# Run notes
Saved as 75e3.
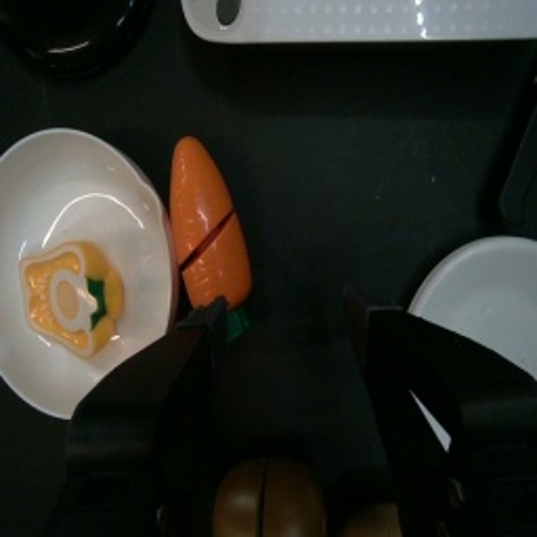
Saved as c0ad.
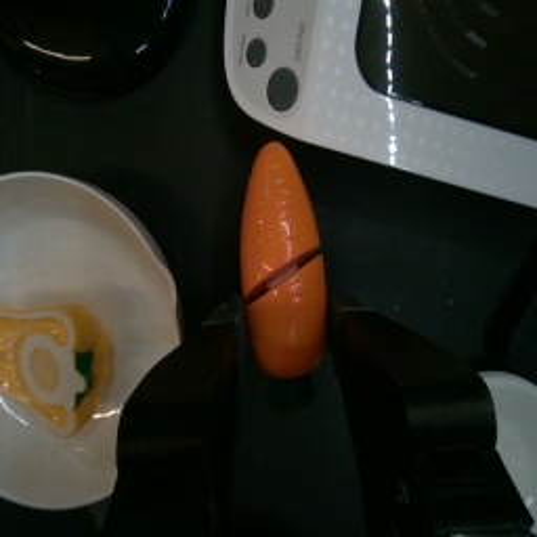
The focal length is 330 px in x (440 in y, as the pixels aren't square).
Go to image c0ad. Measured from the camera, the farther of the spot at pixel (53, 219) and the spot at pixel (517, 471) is the spot at pixel (517, 471).
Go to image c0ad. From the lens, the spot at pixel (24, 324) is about 149 mm away.
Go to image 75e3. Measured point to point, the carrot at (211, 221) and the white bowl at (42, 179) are 101 mm apart.
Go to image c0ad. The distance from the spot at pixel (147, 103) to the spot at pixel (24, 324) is 95 mm.
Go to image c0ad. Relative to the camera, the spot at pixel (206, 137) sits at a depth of 161 mm.
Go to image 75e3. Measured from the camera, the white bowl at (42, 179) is 182 mm away.
